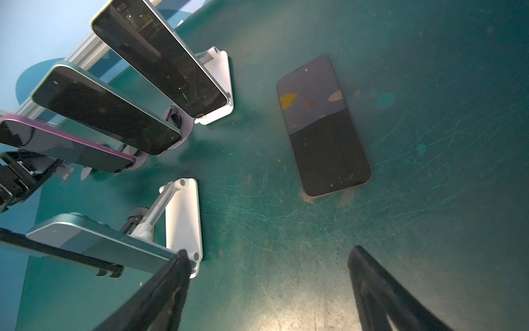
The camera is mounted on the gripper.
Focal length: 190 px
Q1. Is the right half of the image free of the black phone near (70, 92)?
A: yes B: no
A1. A

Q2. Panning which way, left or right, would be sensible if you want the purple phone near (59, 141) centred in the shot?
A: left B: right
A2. A

